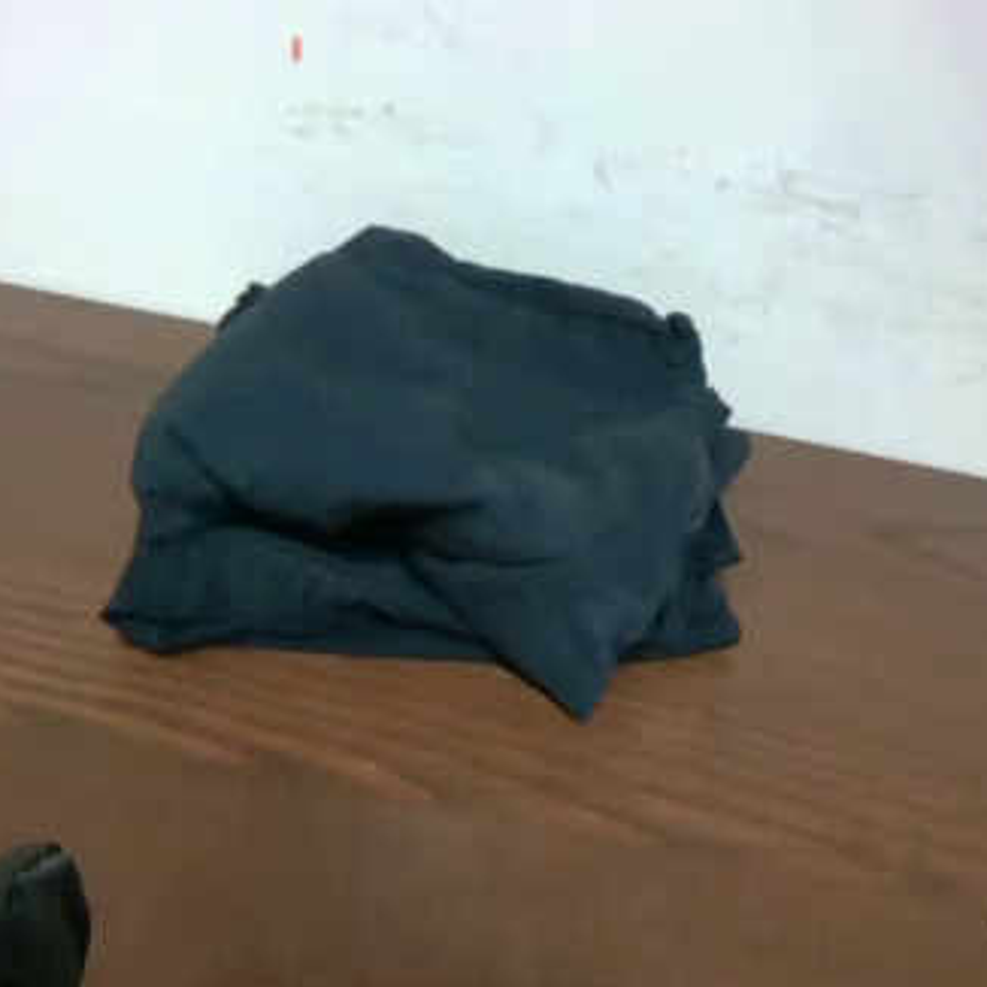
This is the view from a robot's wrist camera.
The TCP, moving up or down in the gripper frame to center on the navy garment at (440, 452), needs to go 56 mm down.
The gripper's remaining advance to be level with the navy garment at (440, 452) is 269 mm.
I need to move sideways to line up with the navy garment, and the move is 41 mm to the left.
